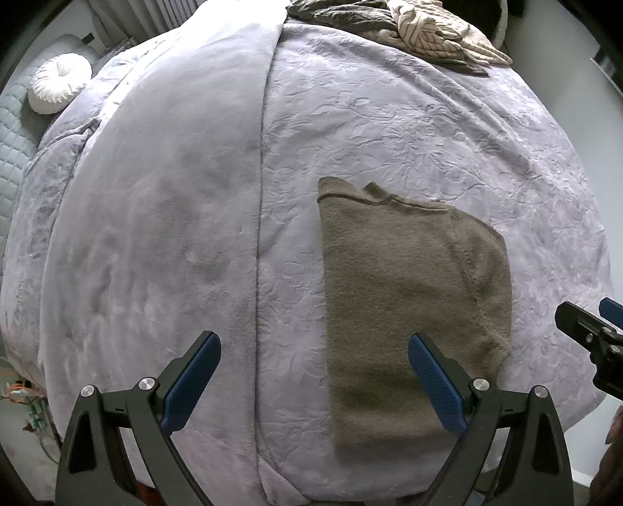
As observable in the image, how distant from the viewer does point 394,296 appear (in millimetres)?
226

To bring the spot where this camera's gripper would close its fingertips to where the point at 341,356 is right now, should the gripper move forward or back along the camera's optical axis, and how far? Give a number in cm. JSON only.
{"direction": "forward", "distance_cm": 8.7}

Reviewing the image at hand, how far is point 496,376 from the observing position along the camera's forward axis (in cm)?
19.1

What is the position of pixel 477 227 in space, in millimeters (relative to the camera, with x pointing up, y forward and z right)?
(46, 246, 205)

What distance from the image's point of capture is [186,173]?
0.292 metres

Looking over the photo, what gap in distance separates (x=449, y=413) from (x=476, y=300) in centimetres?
21.0

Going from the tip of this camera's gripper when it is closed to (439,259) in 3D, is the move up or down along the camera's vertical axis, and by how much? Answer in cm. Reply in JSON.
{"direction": "up", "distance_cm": 3.9}

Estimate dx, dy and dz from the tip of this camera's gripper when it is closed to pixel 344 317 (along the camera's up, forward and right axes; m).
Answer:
(-0.017, 0.096, 0.030)

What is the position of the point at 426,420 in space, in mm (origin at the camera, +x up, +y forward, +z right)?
(-167, 193, 120)

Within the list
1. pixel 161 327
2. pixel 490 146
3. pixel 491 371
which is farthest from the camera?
pixel 490 146

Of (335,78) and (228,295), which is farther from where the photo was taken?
(335,78)

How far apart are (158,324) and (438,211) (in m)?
0.376

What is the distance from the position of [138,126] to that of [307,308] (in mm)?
468

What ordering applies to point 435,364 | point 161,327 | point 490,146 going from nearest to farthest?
point 435,364 → point 161,327 → point 490,146

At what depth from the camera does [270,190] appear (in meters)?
0.317

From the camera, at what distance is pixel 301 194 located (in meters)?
0.313

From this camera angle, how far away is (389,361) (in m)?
0.209

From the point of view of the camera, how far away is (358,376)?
21.0cm

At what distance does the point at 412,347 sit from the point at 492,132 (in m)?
0.450

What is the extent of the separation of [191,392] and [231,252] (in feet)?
0.732

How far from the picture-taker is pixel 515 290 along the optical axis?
249 millimetres

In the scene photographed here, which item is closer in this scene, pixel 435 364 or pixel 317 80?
pixel 435 364

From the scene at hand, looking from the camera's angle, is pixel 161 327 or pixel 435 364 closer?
pixel 435 364

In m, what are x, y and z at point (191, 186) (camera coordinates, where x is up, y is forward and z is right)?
(0.107, 0.290, -0.169)

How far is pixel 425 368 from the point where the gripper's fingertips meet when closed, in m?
0.065

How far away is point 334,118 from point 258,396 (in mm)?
410

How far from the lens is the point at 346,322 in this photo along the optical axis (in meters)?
0.225
